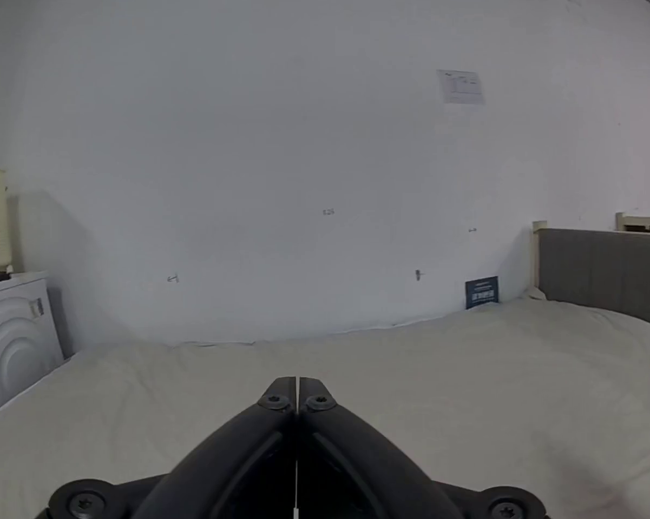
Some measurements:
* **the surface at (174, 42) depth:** 100.5 centimeters.
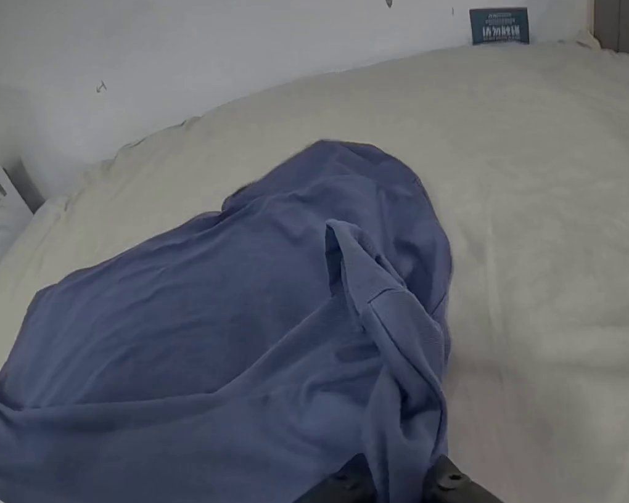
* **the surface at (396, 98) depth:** 55.0 centimeters.
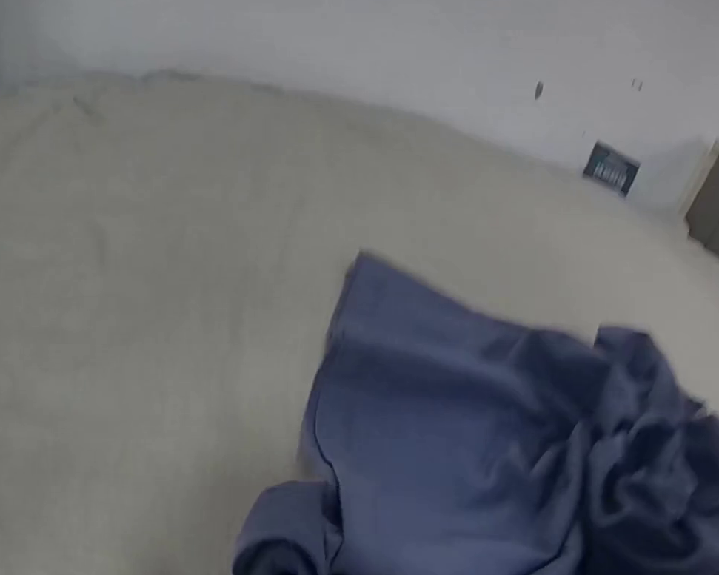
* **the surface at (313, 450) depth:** 20.0 centimeters.
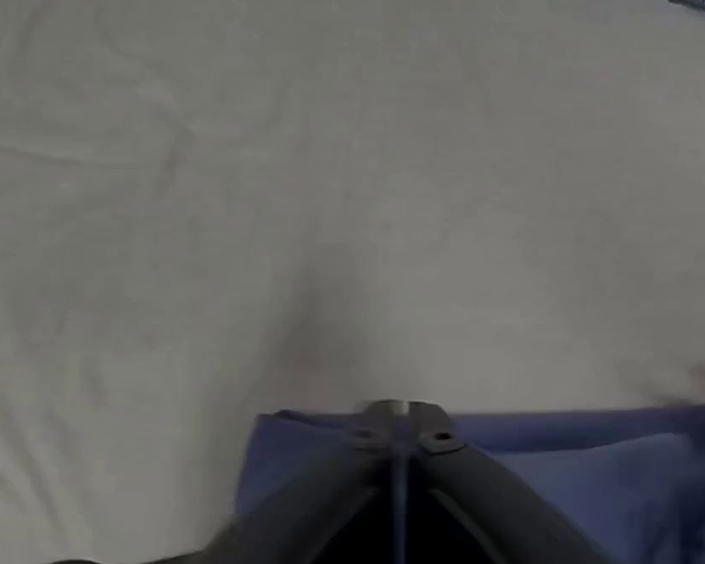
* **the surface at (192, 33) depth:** 44.9 centimeters.
